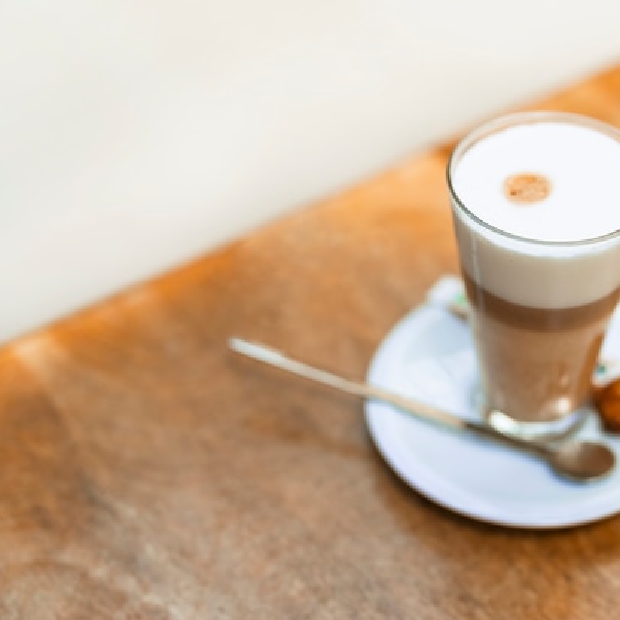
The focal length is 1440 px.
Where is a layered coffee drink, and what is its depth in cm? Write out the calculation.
Location: (546, 257)
Edges: (531, 436), (558, 115)
Apparent span = √((558 - 531)² + (436 - 115)²) = 322 px
Actual span ≈ 12.9 cm
Depth = focal length · actual span / apparent span = 1440 · 12.9 / 322 = 57.7 cm
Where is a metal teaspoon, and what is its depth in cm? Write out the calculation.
Location: (553, 454)
Edges: (229, 344), (610, 472)
Apparent span = √((610 - 229)² + (472 - 344)²) = 402 px
Actual span ≈ 17.0 cm
Depth = focal length · actual span / apparent span = 1440 · 17.0 / 402 = 60.9 cm
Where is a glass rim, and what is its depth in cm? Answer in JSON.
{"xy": [564, 119], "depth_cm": 59.7}
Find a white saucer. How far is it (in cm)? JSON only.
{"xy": [509, 472], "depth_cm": 61.1}
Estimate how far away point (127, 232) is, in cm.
71.5
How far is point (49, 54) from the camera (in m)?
0.64
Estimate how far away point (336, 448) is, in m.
0.63
